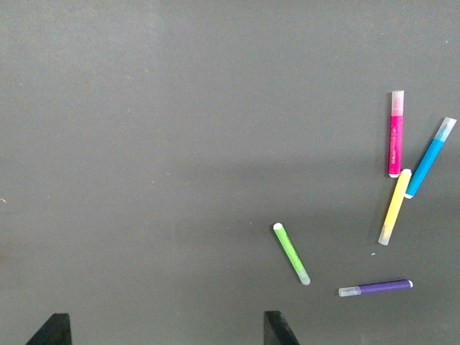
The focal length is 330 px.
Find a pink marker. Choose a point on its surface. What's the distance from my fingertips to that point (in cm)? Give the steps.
Where the fingertips would meet: at (168, 333), depth ≈ 16.4 cm
Pink marker: at (396, 119), depth ≈ 49.0 cm
Ahead = object depth - fingertip depth = 49.0 - 16.4 = 32.6 cm
Right of the fingertips ≈ 31.9 cm
Down from the fingertips ≈ -19.6 cm
Straight-line distance = √(ahead² + right² + down²) = √(32.6² + 31.9² + (-19.6)²) = 49.6 cm
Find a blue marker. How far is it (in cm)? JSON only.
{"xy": [444, 131], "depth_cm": 50.1}
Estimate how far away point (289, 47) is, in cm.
46.0
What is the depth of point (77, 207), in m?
0.534
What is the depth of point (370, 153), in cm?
51.7
